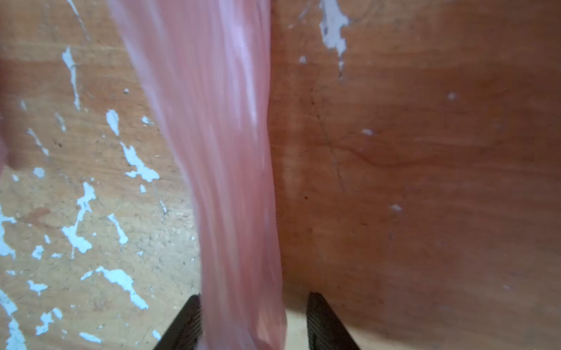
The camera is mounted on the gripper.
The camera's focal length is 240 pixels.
**How far away from the viewer does point x=341, y=271 sit?**
0.097 m.

**What distance is there between point x=1, y=289 and point x=341, y=271?**
0.197 m.

**From where this photo was taken, how far away is point x=375, y=287?**
0.097 m.

**How far off is point x=518, y=329 from whoever took this picture?**
0.095 m.

**In the actual world, point x=77, y=281 is how far from point x=6, y=216?**
0.051 m.

**Estimate the camera's range to point x=465, y=258.**
0.091 m.

**What distance separates point x=465, y=258 from point x=375, y=287?**
0.032 m.

**Tell me how far into the scene point x=6, y=216 sits, measured from the camera.**
0.113 m.

